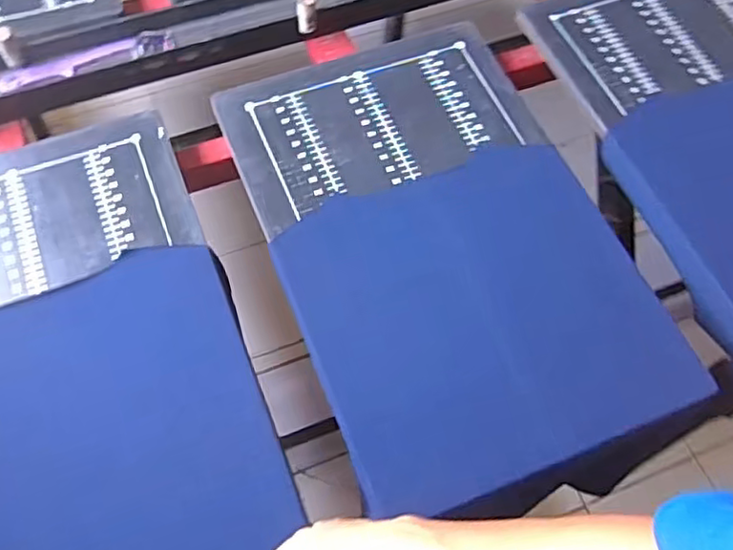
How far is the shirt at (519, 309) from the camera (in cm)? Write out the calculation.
Edges: (364, 508), (713, 378)
Physical size ≈ 42.6 cm
Apparent size = √((713 − 364)² + (508 − 378)²) = 372 px
Focal length ≈ 630 px
Distance from the camera = focal length × physical size ÷ apparent size = 630 × 42.6 ÷ 372 = 72.1 cm
